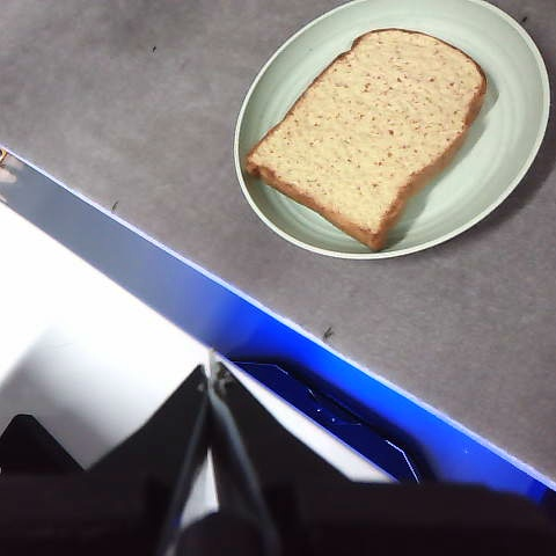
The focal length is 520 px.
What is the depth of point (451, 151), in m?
0.324
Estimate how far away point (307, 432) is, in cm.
31.8
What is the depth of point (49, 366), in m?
0.424
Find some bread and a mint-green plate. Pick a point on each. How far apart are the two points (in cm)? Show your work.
Bread: pixel (383, 118), depth ≈ 34.1 cm
Mint-green plate: pixel (497, 153), depth ≈ 32.3 cm
Gap in the image plane ≈ 6.9 cm
Depth gap = 34.1 − 32.3 = 1.8 cm
Straight-line distance = √(gap in the image plane² + depth gap²) = √(6.9² + 1.8²) = 7.1 cm
